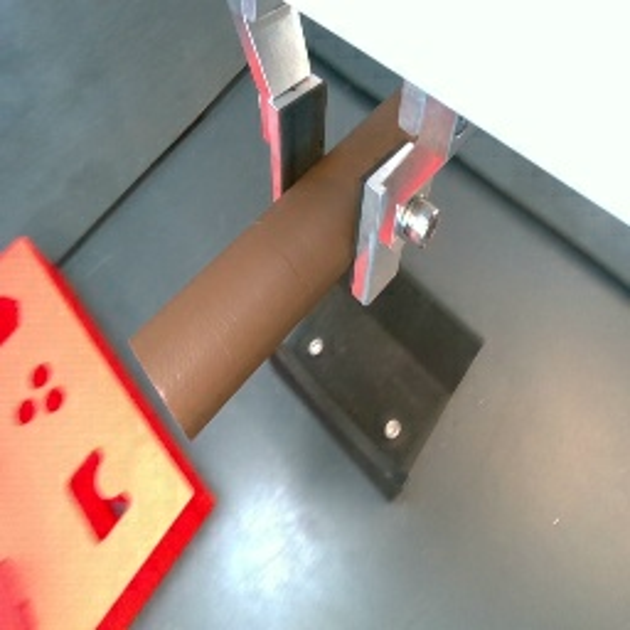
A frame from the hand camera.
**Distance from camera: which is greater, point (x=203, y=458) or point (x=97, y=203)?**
point (x=97, y=203)

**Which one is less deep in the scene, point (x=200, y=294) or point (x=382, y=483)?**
point (x=200, y=294)

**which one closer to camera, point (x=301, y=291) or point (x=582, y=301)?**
point (x=301, y=291)

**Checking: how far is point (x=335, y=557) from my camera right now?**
27.0 cm

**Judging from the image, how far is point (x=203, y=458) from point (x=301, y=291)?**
20.7 cm

